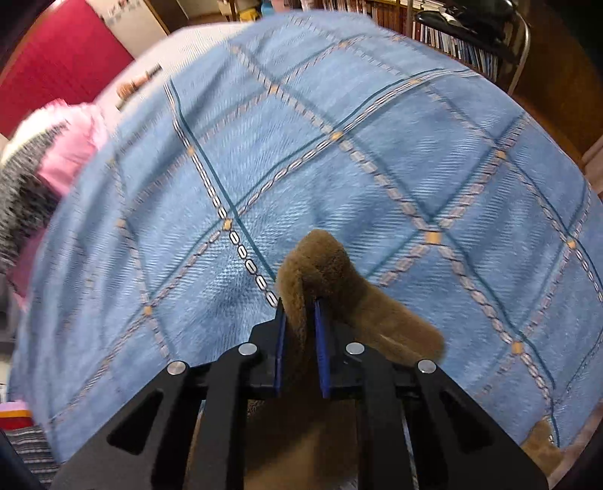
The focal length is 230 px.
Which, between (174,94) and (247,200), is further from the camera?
(174,94)

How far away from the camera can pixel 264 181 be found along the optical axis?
210 millimetres

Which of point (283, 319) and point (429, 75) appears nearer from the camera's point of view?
point (283, 319)

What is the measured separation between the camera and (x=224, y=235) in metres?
0.206

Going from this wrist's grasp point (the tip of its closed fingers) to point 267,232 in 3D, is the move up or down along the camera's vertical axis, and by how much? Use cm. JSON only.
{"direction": "up", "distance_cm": 4.9}

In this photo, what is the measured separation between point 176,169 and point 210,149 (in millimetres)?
51

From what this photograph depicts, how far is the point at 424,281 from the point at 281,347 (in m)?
0.126

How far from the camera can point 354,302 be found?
13.9cm

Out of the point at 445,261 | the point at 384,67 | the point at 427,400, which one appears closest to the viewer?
the point at 427,400

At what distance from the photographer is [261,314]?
0.180 meters

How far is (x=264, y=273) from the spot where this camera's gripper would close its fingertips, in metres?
0.067

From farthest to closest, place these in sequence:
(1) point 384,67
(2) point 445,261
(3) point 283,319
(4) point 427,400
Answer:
(1) point 384,67
(2) point 445,261
(3) point 283,319
(4) point 427,400

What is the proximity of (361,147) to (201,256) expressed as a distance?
0.181 metres

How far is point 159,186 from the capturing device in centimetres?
24.5

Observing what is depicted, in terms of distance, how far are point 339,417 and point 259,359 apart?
0.327 ft

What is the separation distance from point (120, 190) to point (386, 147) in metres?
0.348

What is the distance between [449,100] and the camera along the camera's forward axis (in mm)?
182

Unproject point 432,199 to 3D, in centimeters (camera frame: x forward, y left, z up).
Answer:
(16.7, -11.1, 4.0)

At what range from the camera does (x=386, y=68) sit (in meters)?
0.212

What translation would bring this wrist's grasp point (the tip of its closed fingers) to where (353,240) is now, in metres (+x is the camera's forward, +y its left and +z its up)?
(0.048, -0.042, 0.042)

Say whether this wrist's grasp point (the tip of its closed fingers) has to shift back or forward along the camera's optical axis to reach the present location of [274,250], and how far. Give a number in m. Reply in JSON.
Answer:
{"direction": "forward", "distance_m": 0.061}

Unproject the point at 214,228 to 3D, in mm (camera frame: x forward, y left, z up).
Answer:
(211, 80, 18)

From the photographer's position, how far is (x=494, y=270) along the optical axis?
138 millimetres

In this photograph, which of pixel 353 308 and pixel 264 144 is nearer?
pixel 353 308

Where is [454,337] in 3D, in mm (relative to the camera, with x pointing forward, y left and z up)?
(135, -117, -68)

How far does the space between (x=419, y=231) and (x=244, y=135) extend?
202 mm

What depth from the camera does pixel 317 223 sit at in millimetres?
187
